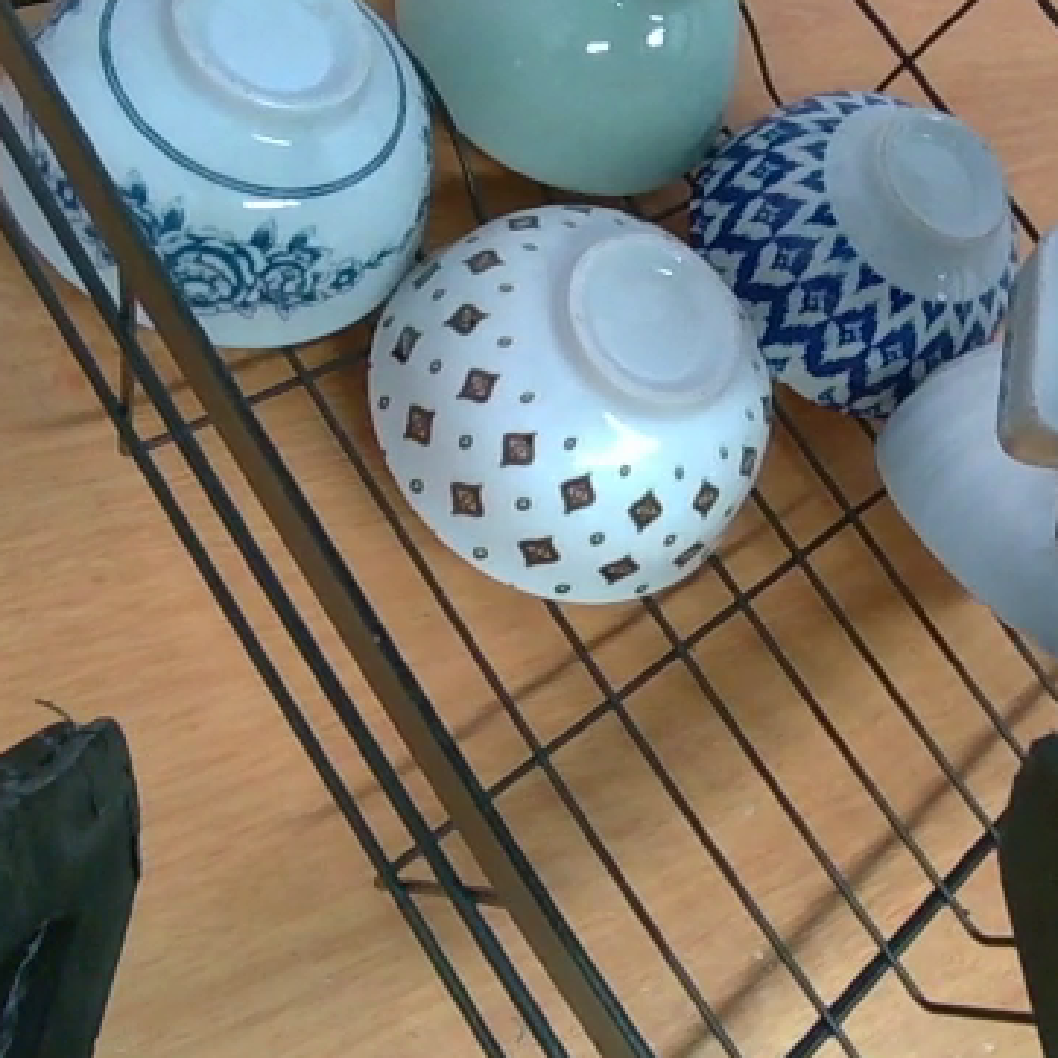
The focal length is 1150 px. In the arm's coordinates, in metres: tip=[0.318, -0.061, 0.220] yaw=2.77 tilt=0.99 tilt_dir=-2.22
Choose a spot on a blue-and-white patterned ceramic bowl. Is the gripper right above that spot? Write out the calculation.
Blue-and-white patterned ceramic bowl: pixel (851, 217)
Where the gripper would land: (225, 903)
Error right in the picture ≈ 0.144 m
Error up in the picture ≈ 0.186 m
Picture right, in the arm's axes = (cos(yaw), sin(yaw)) = (cos(2.77), sin(2.77)) = (-0.932, 0.363)
Picture up, in the arm's axes = (-sin(yaw), cos(yaw)) = (-0.363, -0.932)
Move = error right × picture right + error up × picture up = 0.144 × (-0.932, 0.363) + 0.186 × (-0.363, -0.932) = (-0.202, -0.121) m
New position = tip + move = (0.318, -0.061) + (-0.202, -0.121) = (0.116, -0.182) m
Length of the move = √((-0.202)² + (-0.121)²) = 0.235 m
Lined up (within 0.02 m)? 0.235 ≥ 0.02, so no
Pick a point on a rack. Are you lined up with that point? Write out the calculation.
Rack: pixel (676, 831)
Where the gripper would land: (225, 903)
Error right in the picture ≈ 0.120 m
Error up in the picture ≈ 0.022 m
Picture right, in the arm's axes = (cos(yaw), sin(yaw)) = (cos(2.77), sin(2.77)) = (-0.932, 0.363)
Picture up, in the arm's axes = (-sin(yaw), cos(yaw)) = (-0.363, -0.932)
Move = error right × picture right + error up × picture up = 0.120 × (-0.932, 0.363) + 0.022 × (-0.363, -0.932) = (-0.120, 0.023) m
New position = tip + move = (0.318, -0.061) + (-0.120, 0.023) = (0.198, -0.038) m
Length of the move = √((-0.120)² + 0.023²) = 0.122 m
Lined up (within 0.02 m)? 0.122 ≥ 0.02, so no
